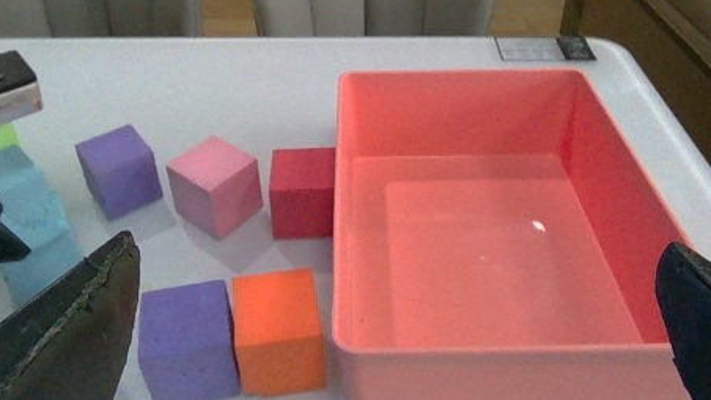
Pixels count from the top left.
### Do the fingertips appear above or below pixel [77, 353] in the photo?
Above

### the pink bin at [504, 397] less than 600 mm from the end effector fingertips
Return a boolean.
True

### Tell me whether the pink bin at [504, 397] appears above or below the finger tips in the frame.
Below

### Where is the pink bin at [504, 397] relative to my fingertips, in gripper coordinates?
Right: 89 mm / down: 273 mm / forward: 173 mm

